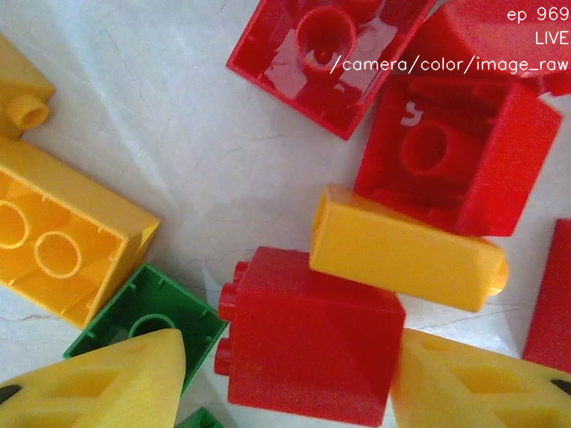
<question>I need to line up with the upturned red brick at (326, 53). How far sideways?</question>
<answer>1.1 cm right to line up with the upturned red brick at (326, 53).</answer>
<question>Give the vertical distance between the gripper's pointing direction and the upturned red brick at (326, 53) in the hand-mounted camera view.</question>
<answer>Should be 7.0 cm up.</answer>
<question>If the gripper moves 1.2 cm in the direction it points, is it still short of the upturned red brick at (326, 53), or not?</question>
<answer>Yes</answer>
